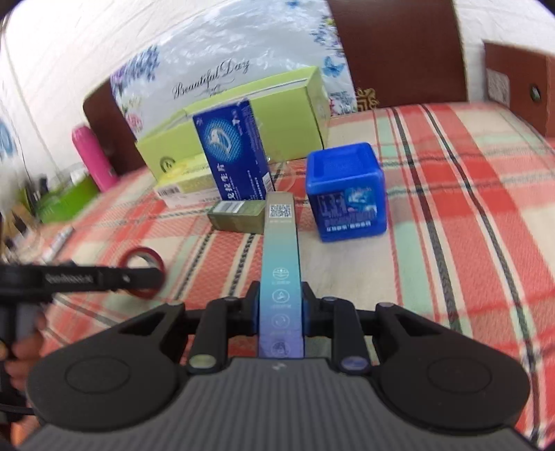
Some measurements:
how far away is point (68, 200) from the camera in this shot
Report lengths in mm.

It's 500 millimetres away.

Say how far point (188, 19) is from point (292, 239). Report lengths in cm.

Roughly 47.7 centimetres.

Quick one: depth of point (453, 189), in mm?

194 millimetres or so.

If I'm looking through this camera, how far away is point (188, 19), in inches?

The depth is 13.7 inches.

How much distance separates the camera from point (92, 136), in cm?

Point (92, 136) sits about 51.2 centimetres away.

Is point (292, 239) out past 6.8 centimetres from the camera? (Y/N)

Y

